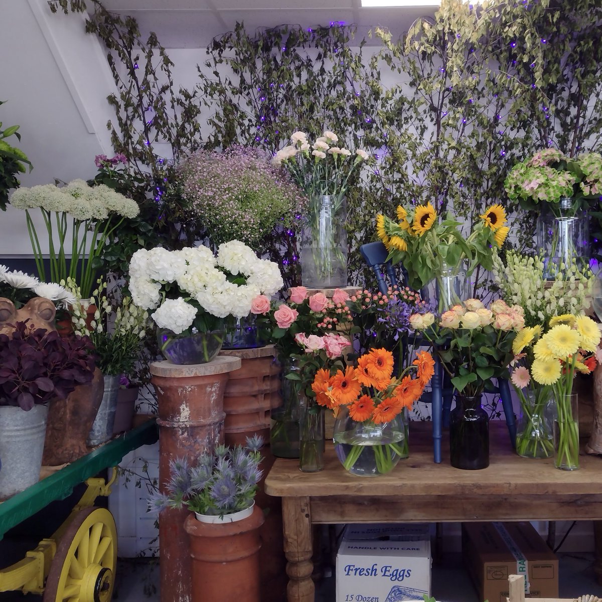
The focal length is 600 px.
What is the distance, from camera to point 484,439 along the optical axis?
202 cm

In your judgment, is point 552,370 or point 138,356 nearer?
point 552,370

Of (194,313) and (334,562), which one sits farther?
(334,562)

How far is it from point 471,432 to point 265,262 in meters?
0.90

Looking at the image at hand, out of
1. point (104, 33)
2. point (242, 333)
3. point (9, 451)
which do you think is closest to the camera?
point (9, 451)

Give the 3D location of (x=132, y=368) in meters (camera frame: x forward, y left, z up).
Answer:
(2.38, 0.67, -0.27)

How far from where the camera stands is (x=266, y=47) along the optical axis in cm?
286

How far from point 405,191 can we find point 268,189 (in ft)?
2.40

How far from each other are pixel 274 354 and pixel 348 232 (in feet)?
2.57

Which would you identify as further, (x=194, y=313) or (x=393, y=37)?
(x=393, y=37)

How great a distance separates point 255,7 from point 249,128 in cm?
53

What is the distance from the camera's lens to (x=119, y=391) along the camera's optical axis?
8.10 ft

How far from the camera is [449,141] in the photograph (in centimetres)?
274

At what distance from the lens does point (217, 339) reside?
2.08 m

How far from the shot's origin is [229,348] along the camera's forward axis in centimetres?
235

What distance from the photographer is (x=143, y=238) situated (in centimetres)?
271

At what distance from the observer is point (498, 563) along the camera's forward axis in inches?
88.2

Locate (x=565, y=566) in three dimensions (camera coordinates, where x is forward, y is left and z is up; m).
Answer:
(2.67, -1.17, -1.18)

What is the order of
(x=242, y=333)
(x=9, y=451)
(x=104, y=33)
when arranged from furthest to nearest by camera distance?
(x=104, y=33) → (x=242, y=333) → (x=9, y=451)

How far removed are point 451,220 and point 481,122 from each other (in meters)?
0.77

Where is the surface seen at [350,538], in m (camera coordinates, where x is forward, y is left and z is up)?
(2.27, -0.19, -0.90)

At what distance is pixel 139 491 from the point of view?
2.90 m

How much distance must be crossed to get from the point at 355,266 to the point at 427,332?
2.68 ft
